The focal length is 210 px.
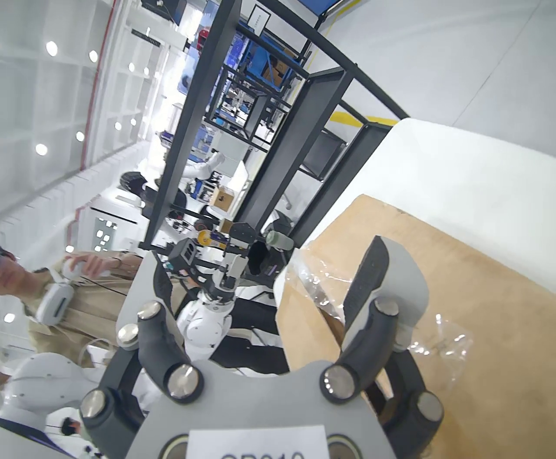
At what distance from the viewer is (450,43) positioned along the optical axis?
109.0 cm

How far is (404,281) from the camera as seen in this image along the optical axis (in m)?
0.078

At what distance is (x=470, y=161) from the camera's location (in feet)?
0.997

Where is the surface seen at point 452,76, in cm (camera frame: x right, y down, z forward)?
(102.1, -88.3, 103.7)

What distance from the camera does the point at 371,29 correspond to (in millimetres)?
1920

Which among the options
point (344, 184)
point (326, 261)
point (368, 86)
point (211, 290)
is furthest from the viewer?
point (344, 184)

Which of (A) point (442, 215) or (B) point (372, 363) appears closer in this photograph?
(B) point (372, 363)

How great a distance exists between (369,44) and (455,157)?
2.415 metres

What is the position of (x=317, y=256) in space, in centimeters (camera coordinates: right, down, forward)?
(6.8, 3.0, 29.2)

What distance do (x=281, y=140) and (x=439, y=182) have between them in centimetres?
67.1

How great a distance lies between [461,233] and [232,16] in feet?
2.294

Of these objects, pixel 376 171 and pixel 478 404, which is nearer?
pixel 478 404

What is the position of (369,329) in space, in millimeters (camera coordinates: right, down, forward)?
(34, 32, 71)

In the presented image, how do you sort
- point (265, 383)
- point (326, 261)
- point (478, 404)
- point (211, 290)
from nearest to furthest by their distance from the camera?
point (265, 383), point (478, 404), point (326, 261), point (211, 290)

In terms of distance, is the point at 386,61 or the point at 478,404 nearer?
the point at 478,404

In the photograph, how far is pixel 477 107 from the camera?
0.896 metres

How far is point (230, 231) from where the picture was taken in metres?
0.432

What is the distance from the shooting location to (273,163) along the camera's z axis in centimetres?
84.9

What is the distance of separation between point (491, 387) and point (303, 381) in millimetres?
137

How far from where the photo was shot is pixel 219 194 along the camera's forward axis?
157.7cm

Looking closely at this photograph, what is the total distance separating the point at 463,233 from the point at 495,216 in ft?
0.139

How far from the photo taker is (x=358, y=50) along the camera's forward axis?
6.624 ft

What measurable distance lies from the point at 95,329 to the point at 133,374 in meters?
0.849
